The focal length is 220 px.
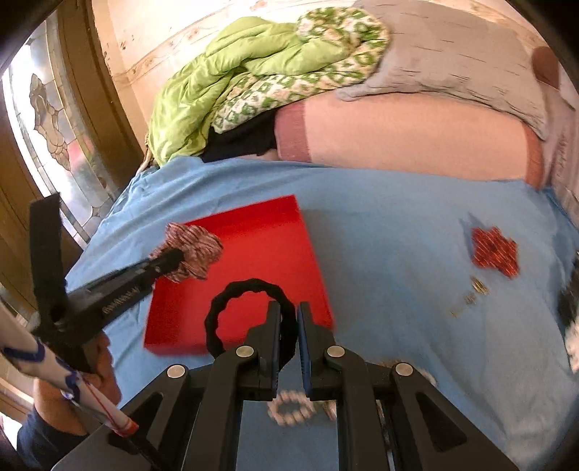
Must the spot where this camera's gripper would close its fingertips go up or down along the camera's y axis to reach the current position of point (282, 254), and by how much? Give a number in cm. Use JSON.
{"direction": "up", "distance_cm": 2.9}

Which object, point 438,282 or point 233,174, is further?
point 233,174

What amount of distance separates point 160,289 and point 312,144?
0.458 m

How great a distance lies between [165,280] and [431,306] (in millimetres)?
383

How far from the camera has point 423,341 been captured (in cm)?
19.7

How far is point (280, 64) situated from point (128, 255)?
0.576m

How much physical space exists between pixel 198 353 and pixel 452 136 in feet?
2.107

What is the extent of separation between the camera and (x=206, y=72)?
0.452 metres

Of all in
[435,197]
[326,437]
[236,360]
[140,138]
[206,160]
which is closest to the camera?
[236,360]

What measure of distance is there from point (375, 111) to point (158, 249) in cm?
50.7

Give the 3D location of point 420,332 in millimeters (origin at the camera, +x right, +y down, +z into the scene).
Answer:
(153, 93, 206)

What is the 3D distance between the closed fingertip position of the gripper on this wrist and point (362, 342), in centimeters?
13.6

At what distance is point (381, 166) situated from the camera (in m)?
0.472

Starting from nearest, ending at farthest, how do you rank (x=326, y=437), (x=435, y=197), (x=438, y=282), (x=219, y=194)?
(x=326, y=437)
(x=438, y=282)
(x=435, y=197)
(x=219, y=194)

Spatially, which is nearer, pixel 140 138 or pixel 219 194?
pixel 219 194

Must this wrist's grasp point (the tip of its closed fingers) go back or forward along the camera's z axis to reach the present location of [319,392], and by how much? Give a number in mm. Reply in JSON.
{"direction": "back", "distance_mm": 64}

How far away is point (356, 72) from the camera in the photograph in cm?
36.9

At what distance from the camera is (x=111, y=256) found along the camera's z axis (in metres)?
0.403

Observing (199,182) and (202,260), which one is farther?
(199,182)

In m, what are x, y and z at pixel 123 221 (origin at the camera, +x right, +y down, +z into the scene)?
(-0.457, -0.081, 0.500)

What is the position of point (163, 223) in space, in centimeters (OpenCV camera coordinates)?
(-27.1, -5.8, 43.9)

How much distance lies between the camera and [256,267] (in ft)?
1.047

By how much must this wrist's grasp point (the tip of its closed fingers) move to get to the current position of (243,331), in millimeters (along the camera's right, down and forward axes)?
(-52, 61, 123)

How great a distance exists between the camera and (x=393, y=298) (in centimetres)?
24.3

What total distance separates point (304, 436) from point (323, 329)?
0.156 meters

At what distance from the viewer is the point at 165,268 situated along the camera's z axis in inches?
7.29

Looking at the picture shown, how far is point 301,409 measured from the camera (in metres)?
0.179
